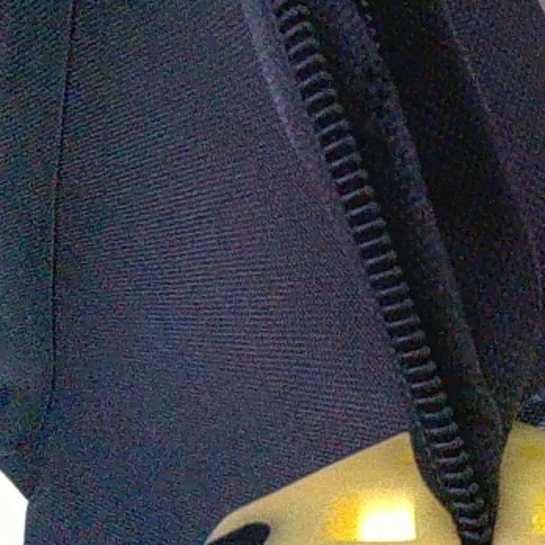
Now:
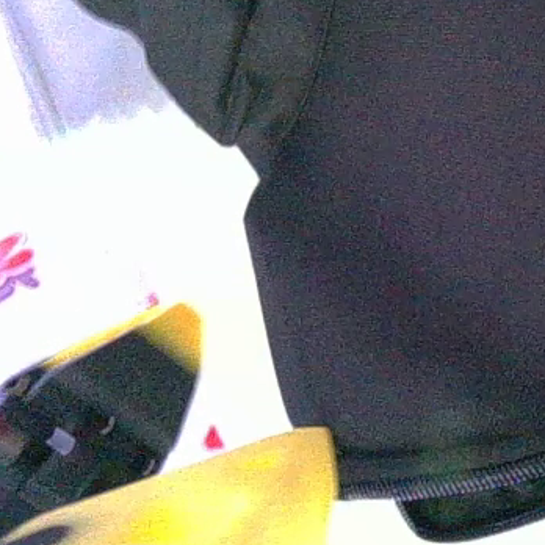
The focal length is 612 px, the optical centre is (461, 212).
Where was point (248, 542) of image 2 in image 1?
on the gripper
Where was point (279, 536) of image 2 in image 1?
on the gripper
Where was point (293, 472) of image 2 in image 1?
on the gripper
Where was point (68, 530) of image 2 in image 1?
on the gripper
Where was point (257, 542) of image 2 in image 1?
on the gripper
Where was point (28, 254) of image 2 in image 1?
out of view
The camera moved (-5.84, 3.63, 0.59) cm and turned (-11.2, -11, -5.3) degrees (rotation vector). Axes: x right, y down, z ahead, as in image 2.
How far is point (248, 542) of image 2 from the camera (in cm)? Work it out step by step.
Match in image 1: it moves with the camera, so can't triangulate
Estimated depth: about 6.2 cm
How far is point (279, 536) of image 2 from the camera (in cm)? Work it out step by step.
Match in image 1: it moves with the camera, so can't triangulate
Estimated depth: about 7.0 cm
